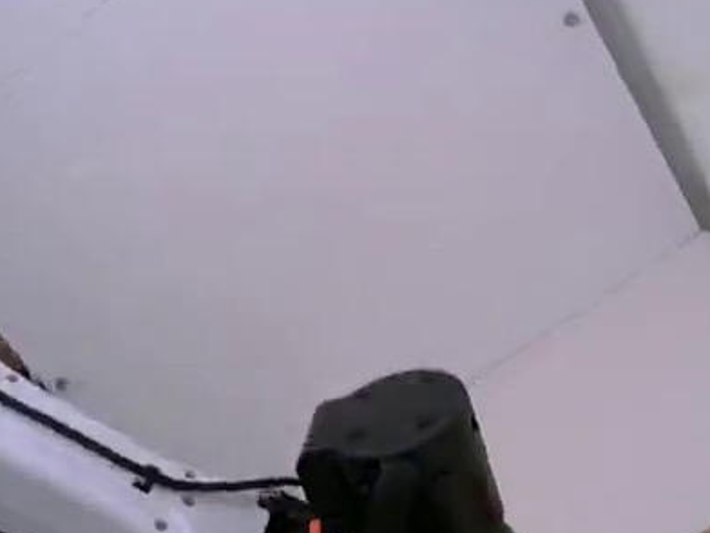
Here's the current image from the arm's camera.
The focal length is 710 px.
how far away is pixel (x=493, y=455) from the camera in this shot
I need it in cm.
74.2 cm
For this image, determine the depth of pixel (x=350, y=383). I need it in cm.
88.4 cm
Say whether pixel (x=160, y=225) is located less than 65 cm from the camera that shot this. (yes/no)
No
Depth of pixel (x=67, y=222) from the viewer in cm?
80.7 cm
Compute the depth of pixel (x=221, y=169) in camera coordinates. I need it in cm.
81.4 cm
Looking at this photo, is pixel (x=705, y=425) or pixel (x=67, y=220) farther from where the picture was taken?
Pixel (x=67, y=220)
